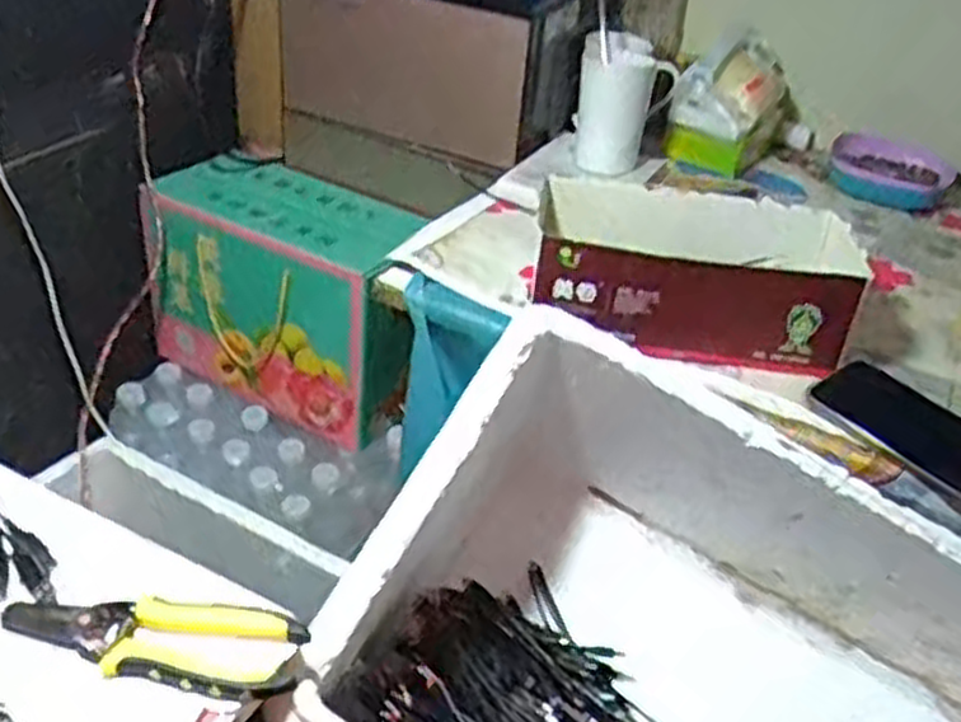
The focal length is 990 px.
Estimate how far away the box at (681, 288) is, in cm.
83.0
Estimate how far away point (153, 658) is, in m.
0.549
